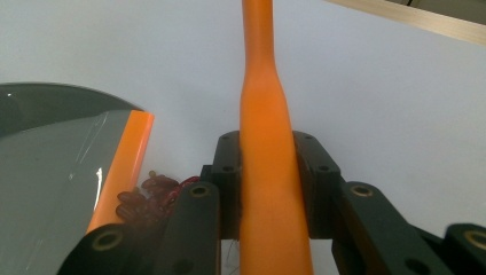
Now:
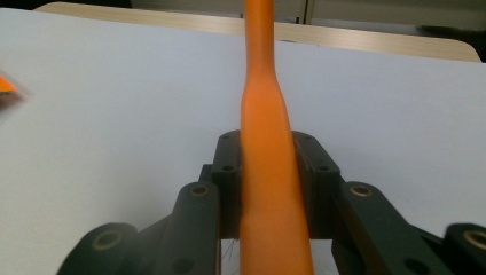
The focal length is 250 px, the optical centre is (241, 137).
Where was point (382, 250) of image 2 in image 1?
on the gripper
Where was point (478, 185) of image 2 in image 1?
out of view
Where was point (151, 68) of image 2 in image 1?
[327, 52]
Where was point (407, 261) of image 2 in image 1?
on the gripper
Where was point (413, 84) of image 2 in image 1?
out of view
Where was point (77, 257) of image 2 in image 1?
on the gripper
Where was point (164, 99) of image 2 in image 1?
[358, 98]
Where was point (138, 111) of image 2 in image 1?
[330, 109]
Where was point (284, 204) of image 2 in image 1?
moved
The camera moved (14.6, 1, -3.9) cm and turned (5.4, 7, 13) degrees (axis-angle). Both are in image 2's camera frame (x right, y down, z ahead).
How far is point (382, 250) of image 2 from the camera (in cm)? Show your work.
Same point in image 1: it moves with the camera, so can't triangulate
Estimated depth: about 5.0 cm
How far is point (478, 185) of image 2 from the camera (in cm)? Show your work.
Same point in image 1: out of view, so can't triangulate
Estimated depth: about 17.9 cm
